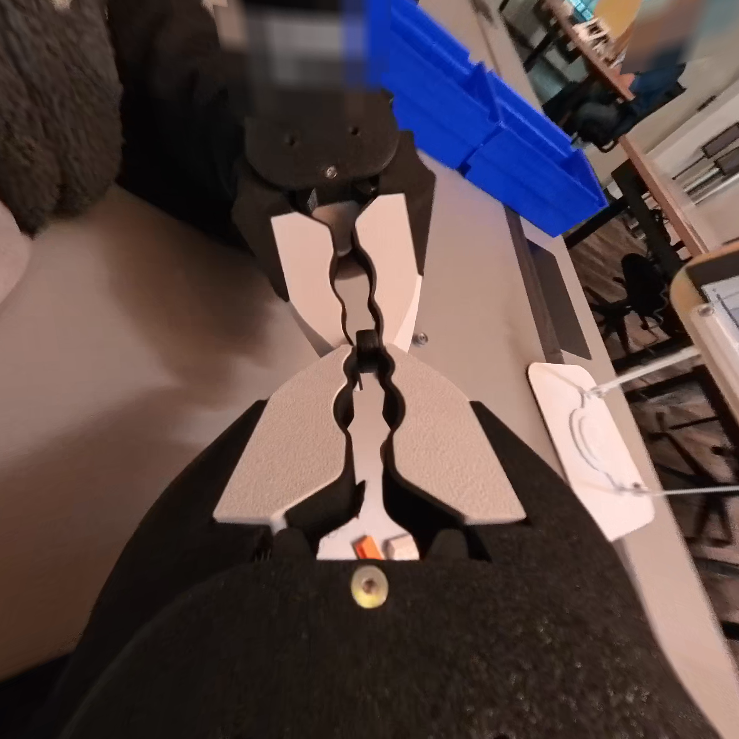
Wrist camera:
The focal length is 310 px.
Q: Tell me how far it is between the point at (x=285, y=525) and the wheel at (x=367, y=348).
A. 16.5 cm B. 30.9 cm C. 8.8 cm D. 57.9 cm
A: C
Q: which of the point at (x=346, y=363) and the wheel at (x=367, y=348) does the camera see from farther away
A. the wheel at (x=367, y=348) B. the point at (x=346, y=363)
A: A
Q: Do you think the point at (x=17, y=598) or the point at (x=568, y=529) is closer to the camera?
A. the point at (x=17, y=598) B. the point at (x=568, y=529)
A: B
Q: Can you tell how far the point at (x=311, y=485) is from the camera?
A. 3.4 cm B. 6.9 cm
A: B
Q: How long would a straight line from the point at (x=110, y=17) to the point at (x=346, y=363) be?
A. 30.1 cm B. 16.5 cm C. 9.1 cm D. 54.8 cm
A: A
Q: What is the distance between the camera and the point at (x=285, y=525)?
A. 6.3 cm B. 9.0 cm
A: A
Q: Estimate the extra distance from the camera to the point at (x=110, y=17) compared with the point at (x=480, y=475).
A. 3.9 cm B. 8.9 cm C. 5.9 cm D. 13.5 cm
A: D
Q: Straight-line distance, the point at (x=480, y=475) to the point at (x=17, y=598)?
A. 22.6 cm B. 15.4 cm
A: A
